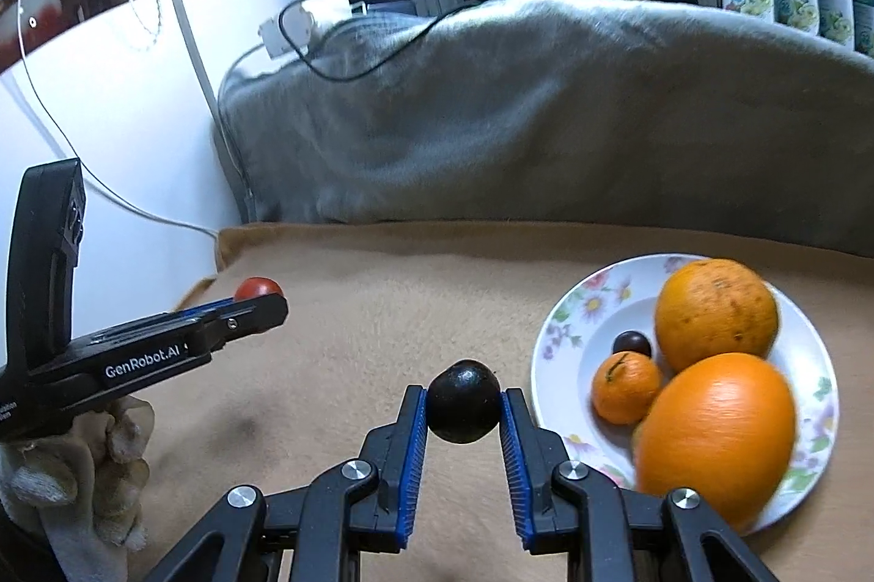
Which is horizontally closer to the right edge of the image, the dark plum or the small mandarin at (625, 386)?
(A) the dark plum
(B) the small mandarin
Answer: (B) the small mandarin
If the tomato at (259, 287) and the dark plum swapped places, which way would the tomato at (259, 287) have to move across the image, right or left?
(A) left
(B) right
Answer: (B) right
From the camera's view, which side of the tomato at (259, 287) should I push, left or right, to slide it away from the small mandarin at (625, 386)?
(A) left
(B) right
Answer: (B) right
If a function returns true when its first argument is nearer the camera, does `check(the dark plum, the small mandarin at (625, 386))` return true?
(A) yes
(B) no
Answer: (A) yes
In a camera coordinate system whose z axis points into the scene, would the dark plum sit at a lower z than the small mandarin at (625, 386)?
(A) no
(B) yes
Answer: (B) yes
Treating the image as a 2D array with row 0 at the bottom, is the small mandarin at (625, 386) in a higher-numbered row than the tomato at (259, 287)?
(A) yes
(B) no
Answer: (B) no
